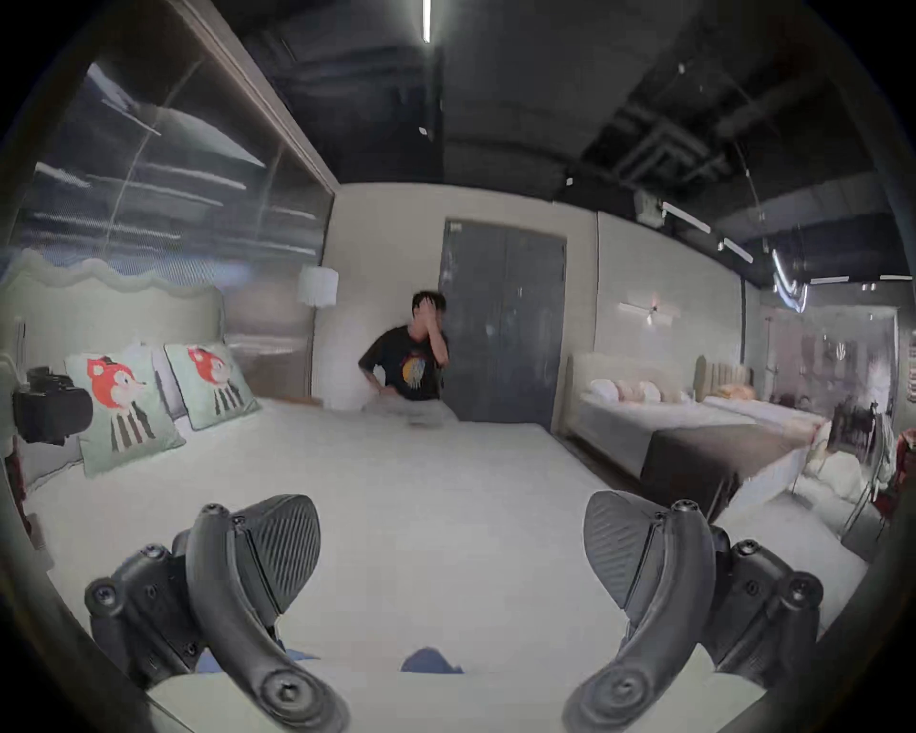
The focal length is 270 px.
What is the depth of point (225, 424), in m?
0.83
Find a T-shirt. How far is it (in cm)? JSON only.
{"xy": [408, 362], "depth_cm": 166.0}
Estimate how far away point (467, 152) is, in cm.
210.5
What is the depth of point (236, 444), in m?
0.71
